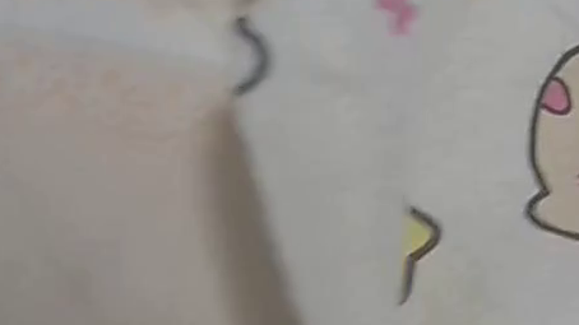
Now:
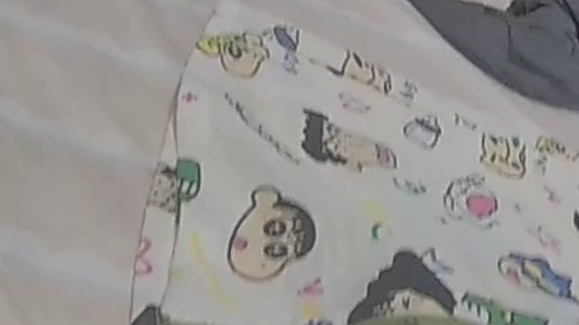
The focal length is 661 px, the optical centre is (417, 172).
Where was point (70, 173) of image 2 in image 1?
out of view
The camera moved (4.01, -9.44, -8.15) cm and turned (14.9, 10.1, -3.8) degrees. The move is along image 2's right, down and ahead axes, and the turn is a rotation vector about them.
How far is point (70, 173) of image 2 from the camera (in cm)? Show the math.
Match in image 1: out of view, so can't triangulate
Depth by eye ≈ 27.6 cm
